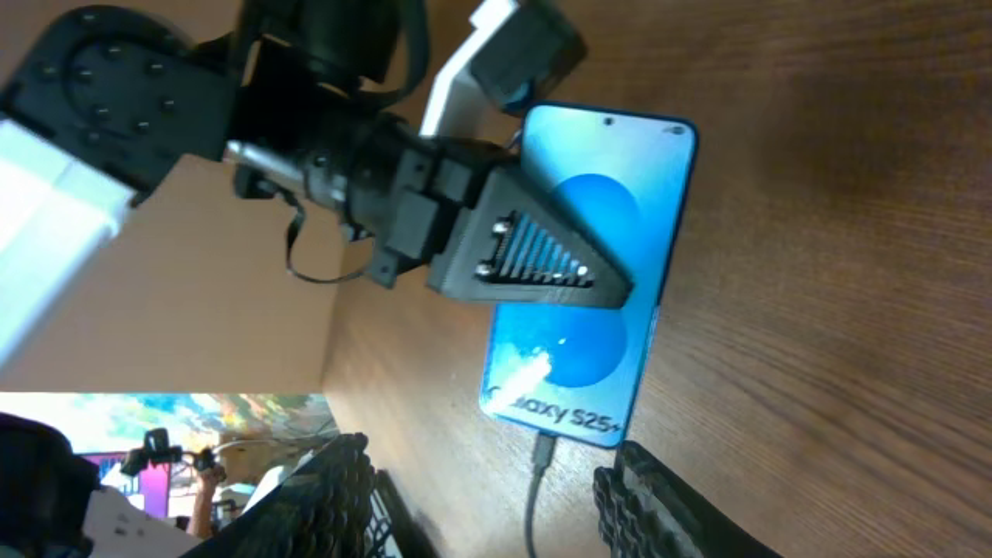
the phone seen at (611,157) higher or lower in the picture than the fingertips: higher
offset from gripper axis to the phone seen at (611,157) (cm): 5 to the right, 3 up
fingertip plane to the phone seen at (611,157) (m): 0.15
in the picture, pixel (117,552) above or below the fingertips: below
